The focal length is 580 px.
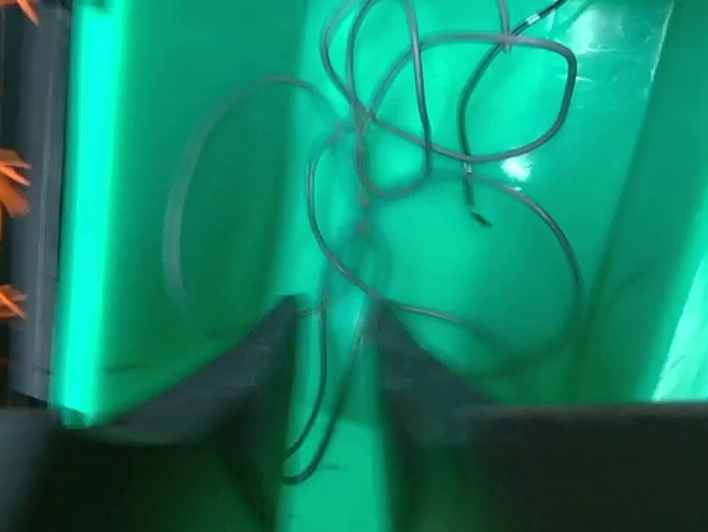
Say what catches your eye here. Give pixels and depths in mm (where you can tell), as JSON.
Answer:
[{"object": "green bin", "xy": [149, 103], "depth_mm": 118}, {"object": "grey cable", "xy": [364, 164]}]

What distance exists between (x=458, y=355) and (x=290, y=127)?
10.0cm

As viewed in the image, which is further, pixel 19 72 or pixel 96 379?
pixel 19 72

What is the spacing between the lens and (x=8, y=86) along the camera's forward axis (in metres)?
0.195

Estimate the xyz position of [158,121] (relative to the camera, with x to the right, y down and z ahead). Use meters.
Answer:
(-0.042, -0.031, 0.122)

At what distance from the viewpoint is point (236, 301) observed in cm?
17.1

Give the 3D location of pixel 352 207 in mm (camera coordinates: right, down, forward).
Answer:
(0, -18, 173)

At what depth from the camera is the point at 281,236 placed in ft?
0.599

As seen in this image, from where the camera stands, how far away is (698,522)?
3.1 centimetres

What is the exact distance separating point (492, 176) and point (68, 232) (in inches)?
4.11

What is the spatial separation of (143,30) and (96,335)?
0.207 feet

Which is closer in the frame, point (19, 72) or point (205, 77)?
point (205, 77)

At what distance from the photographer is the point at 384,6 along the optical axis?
156 mm

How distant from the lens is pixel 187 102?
0.422 feet

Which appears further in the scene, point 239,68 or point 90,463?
point 239,68

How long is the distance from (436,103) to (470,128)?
0.012 meters

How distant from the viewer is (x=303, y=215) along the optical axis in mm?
179

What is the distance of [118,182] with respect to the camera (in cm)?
11.7
